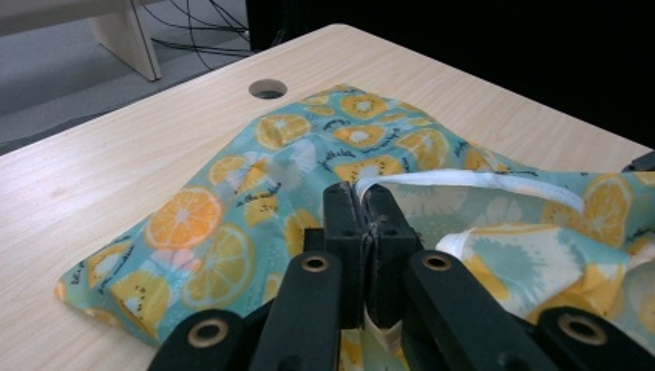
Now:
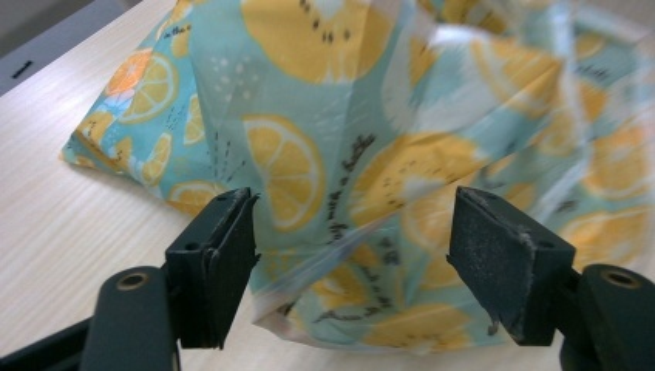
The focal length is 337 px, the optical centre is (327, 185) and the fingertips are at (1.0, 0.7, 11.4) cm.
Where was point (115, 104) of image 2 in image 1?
[168, 266]
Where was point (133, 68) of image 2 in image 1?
[184, 215]
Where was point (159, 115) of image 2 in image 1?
[238, 298]
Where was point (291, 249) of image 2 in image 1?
out of view
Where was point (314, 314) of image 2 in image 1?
out of view
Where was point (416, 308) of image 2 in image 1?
out of view
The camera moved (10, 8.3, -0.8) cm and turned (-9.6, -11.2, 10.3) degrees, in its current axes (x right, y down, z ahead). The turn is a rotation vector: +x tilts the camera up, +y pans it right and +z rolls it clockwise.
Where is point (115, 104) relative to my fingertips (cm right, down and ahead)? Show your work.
In image 1: (168, 266)
Lens distortion: small
Corrected for the turn = (168, 266) rotated by (9.6, 11.2, -10.3) degrees = (256, 224)
Disparity in x = 256 - 115 = 141 px
Pixels from centre = 256 - 327 = -71 px
Depth = (focal length · move right - pixels from centre · move ahead) / disparity = (337 · 10 - (-71) · (-0.8)) / 141 = (3370 - 56.8) / 141 = 3313.2 / 141 = 23.5 cm
Right of the camera ≈ -15.0 cm
Down from the camera ≈ -5.8 cm
Offset = (right, down, depth) - fingertips = (-15.0, -5.8, 23.5) - (1.0, 0.7, 11.4) = (-16.0, -6.5, 12.1) cm
Between the fingers? no
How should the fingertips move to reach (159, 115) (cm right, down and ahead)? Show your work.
In image 1: (238, 298)
Lens distortion: small
Corrected for the turn = (238, 298) rotated by (9.6, 11.2, -10.3) degrees = (323, 243)
Disparity in x = 323 - 159 = 164 px
Pixels from centre = 323 - 327 = -4 px
Depth = (focal length · move right - pixels from centre · move ahead) / disparity = (337 · 10 - (-4) · (-0.8)) / 164 = (3370 - 3.2) / 164 = 3366.8 / 164 = 20.5 cm
Right of the camera = (x - centre x) · depth / focal length = (159 - 327) · 20.5 / 337 = -10.2 cm
Down from the camera = (y - centre y) · depth / focal length = (115 - 185) · 20.5 / 337 = -4.3 cm
Offset = (right, down, depth) - fingertips = (-10.2, -4.3, 20.5) - (1.0, 0.7, 11.4) = (-11.2, -5.0, 9.1) cm
Between the fingers? no
